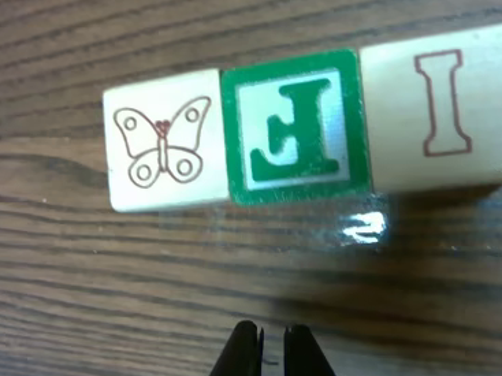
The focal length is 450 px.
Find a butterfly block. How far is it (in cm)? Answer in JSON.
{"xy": [163, 116], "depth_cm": 10.0}
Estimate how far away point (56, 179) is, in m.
0.144
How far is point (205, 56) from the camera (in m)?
0.131
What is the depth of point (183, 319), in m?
0.131
